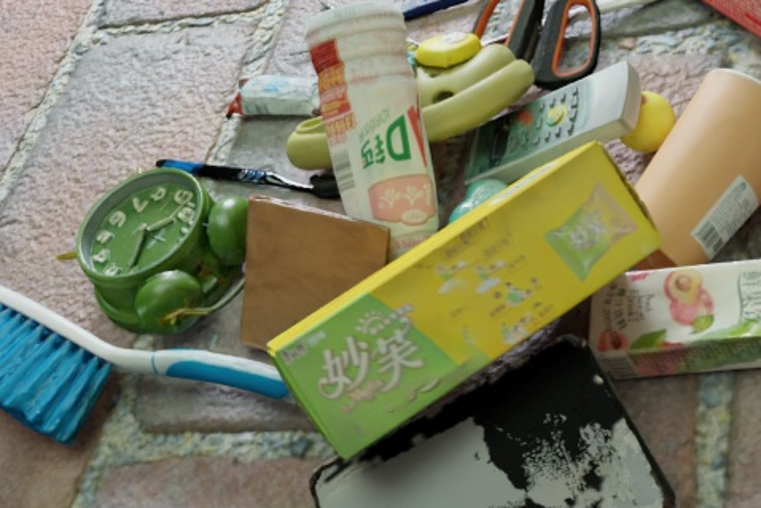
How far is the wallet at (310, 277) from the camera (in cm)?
94.3
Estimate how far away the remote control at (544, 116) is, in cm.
97.8
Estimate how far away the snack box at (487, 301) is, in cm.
82.9
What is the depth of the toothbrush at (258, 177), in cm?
109.6
